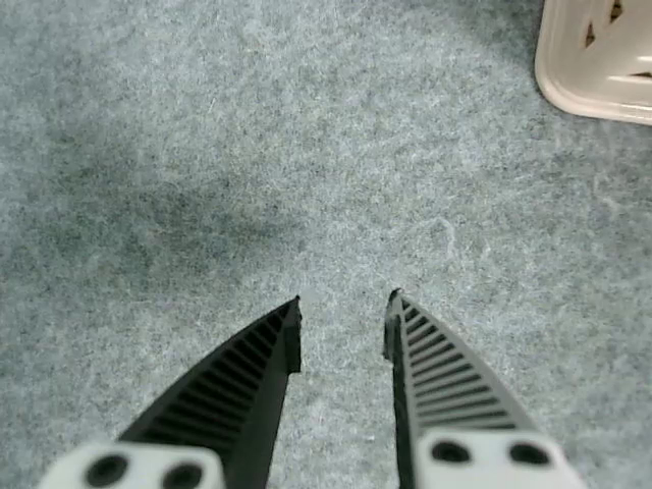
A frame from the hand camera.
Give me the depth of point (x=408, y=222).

It's 17.2 centimetres away.

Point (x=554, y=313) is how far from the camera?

That's 16.7 centimetres.

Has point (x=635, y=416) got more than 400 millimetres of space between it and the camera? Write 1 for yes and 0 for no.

0

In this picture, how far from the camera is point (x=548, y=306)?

Around 16.7 centimetres.

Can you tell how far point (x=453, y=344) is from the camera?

Point (x=453, y=344) sits about 10.3 centimetres away.

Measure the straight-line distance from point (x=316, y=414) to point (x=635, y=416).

My estimate is 11.5 centimetres.

